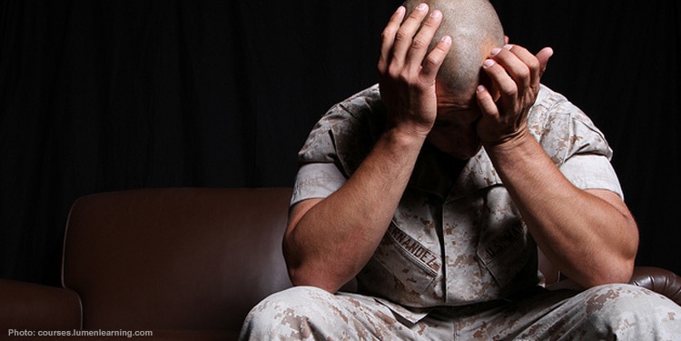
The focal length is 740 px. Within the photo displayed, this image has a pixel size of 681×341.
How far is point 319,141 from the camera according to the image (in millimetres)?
1453

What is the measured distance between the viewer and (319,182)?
1396mm

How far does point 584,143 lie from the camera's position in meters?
1.34

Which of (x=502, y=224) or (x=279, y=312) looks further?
(x=502, y=224)

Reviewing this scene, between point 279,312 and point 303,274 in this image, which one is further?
point 303,274

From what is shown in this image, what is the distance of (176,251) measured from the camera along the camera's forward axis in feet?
7.32

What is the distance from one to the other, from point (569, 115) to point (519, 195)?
0.25 meters

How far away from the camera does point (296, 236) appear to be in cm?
129

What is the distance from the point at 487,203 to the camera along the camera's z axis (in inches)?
55.5

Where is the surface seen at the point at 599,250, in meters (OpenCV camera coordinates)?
(0.43, 0.13, 1.21)

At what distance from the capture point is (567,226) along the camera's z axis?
1.21m

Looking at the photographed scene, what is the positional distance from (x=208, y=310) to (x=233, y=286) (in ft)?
0.33

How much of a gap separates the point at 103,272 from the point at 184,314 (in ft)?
0.95

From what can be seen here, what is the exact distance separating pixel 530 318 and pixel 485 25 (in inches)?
19.8

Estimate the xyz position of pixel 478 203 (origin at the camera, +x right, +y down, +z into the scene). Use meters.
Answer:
(0.26, 0.06, 1.42)

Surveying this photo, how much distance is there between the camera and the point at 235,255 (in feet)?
7.29

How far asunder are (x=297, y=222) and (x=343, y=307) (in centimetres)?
23

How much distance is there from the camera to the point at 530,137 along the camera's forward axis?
49.4 inches

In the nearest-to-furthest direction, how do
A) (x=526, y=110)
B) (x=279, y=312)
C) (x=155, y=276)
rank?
(x=279, y=312), (x=526, y=110), (x=155, y=276)

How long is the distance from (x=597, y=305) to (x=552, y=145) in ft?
1.25

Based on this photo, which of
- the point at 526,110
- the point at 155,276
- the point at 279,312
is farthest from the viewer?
the point at 155,276

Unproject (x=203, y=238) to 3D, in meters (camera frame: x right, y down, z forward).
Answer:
(-0.42, 0.21, 2.24)
